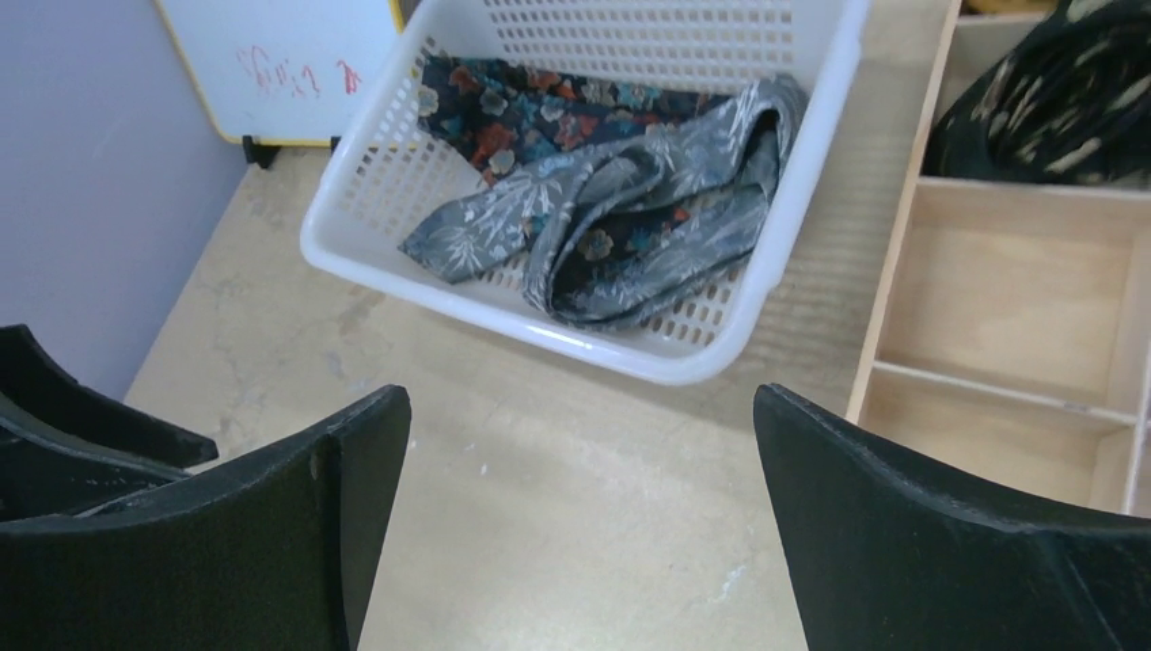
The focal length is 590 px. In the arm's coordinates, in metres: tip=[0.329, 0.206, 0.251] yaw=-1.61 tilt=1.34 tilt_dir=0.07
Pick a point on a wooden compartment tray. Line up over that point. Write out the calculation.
Wooden compartment tray: at (1048, 351)
Going straight down, the gripper lands at: (750, 510)
Error right in the image ≈ 0.167 m
Error up in the image ≈ 0.072 m
Image right, in the arm's axes = (cos(yaw), sin(yaw)) = (cos(-1.61), sin(-1.61)) = (-0.039, -0.999)
Image up, in the arm's axes = (-sin(yaw), cos(yaw)) = (0.999, -0.039)
Move = error right × image right + error up × image up = 0.167 × (-0.039, -0.999) + 0.072 × (0.999, -0.039) = (0.065, -0.170) m
Goal = tip + move = (0.329, 0.206) + (0.065, -0.170) = (0.394, 0.036) m
Length of the move = √(0.065² + (-0.170)²) = 0.182 m
Lined up to begin with (within 0.02 m)? 0.182 ≥ 0.02, so no
